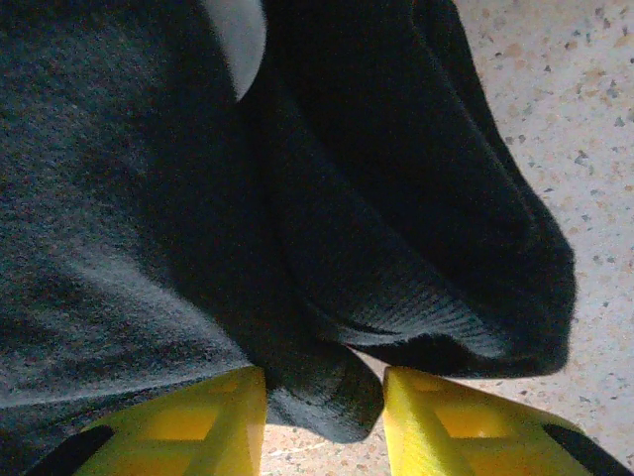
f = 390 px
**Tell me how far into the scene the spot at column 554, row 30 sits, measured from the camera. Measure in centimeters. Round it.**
About 10 centimeters.

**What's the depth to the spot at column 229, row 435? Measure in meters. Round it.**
About 0.06 meters.

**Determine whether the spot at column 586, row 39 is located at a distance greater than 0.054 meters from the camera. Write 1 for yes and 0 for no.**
1

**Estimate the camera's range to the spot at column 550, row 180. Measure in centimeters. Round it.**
About 10 centimeters.

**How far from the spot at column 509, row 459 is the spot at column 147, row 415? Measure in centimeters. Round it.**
About 6 centimeters.

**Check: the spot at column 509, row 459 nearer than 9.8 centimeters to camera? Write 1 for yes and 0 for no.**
1

